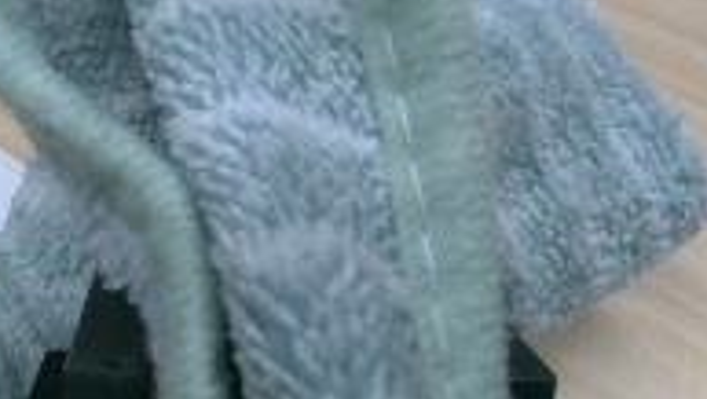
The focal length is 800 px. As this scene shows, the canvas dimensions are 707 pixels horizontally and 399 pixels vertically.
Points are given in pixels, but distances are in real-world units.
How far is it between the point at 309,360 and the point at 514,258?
49 millimetres

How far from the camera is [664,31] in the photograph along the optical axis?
19.4 centimetres

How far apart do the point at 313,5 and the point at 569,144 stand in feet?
0.159

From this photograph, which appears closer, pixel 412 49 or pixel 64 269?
pixel 412 49

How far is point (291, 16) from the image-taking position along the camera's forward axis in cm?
6.9

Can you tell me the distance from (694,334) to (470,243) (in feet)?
0.305

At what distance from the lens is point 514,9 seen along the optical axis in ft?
0.359

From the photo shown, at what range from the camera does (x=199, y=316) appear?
0.066 m

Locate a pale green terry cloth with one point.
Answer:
(305, 239)

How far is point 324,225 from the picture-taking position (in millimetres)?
64

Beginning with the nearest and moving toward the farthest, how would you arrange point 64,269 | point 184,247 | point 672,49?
1. point 184,247
2. point 64,269
3. point 672,49

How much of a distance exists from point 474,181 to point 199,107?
0.024 metres

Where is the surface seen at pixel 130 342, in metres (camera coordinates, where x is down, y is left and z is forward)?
(0.013, 0.021, 0.072)

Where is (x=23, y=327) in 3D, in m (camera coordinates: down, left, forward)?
(0.016, 0.040, 0.091)

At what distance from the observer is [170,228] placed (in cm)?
6.7

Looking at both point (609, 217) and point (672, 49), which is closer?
point (609, 217)

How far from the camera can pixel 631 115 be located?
11.1 cm

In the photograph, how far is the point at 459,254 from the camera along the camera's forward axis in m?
0.069
